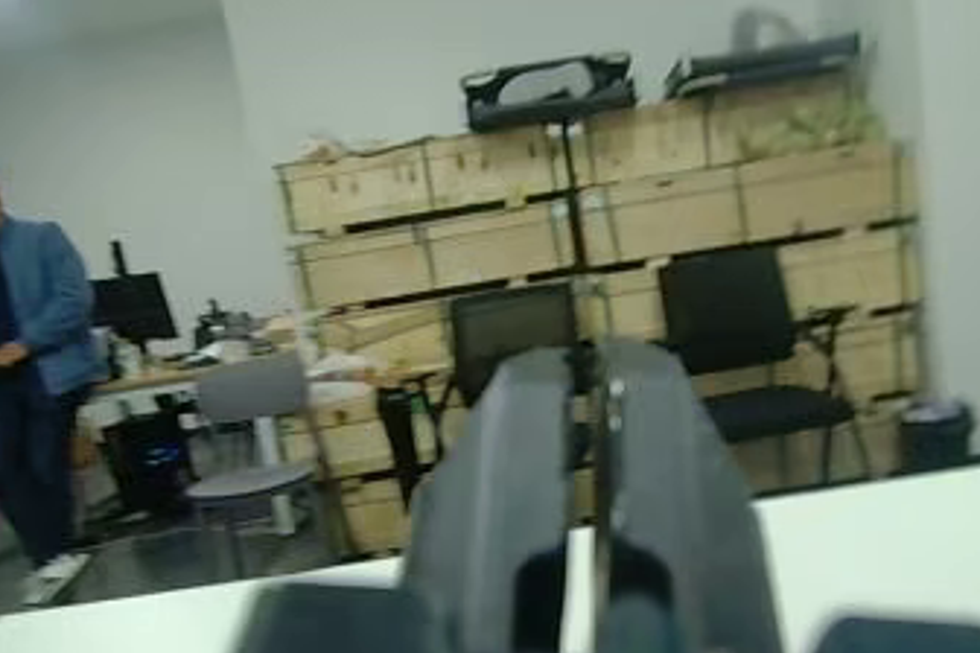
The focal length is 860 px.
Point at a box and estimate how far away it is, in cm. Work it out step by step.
Position in the image: (826, 190)
Endpoints: (745, 204), (892, 180)
Apparent size = √((892 − 745)² + (204 − 180)²) = 149 px
Real size ≈ 48.3 cm
Distance from the camera = focal length × real size ÷ apparent size = 860 × 48.3 ÷ 149 = 278.8 cm
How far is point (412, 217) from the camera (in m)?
3.18
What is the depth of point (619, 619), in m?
0.07
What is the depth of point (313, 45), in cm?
325.2
